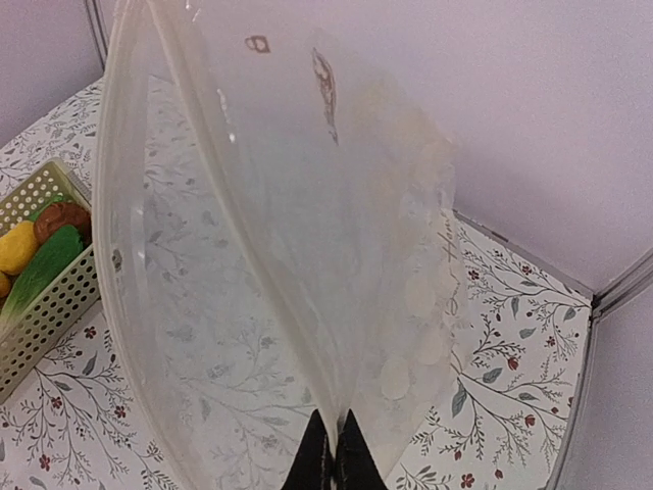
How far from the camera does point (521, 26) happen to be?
27.9cm

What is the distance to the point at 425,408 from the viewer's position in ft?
1.076

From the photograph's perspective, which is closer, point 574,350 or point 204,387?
point 204,387

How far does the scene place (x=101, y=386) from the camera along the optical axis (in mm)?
304

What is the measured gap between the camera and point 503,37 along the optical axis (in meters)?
0.299

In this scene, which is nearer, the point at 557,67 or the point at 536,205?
the point at 557,67

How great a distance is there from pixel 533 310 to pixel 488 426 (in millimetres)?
171

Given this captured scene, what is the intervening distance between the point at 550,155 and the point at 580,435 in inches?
14.33

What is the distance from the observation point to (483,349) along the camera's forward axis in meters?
0.370

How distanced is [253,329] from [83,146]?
0.485 metres

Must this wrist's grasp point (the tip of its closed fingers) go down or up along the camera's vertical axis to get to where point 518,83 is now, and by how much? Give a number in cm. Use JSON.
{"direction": "up", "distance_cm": 23.4}

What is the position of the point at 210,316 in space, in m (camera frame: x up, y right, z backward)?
(-0.083, -0.132, -0.372)

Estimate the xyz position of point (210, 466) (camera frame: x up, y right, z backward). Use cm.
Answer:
(-21.9, -11.5, -28.1)

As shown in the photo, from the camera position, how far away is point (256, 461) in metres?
0.287

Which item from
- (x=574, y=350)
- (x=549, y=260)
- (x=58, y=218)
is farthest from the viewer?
(x=549, y=260)

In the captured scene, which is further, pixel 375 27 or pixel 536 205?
pixel 536 205

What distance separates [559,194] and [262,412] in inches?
17.45

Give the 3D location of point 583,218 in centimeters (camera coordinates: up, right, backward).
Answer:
(3.3, 34.7, -38.5)

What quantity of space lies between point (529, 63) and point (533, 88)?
0.097 ft

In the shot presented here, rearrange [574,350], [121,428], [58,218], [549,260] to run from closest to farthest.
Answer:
[121,428], [58,218], [574,350], [549,260]

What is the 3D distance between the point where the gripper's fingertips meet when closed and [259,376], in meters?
0.265

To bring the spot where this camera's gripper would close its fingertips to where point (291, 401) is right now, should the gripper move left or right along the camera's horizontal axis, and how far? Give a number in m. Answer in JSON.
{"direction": "left", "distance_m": 0.038}

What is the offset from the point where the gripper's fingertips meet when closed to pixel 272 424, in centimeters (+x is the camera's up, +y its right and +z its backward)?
(-12.6, -5.5, -21.5)

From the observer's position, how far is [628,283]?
38.0cm

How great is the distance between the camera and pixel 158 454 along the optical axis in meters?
0.275

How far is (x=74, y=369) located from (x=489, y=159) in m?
0.574

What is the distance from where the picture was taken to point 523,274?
0.437m
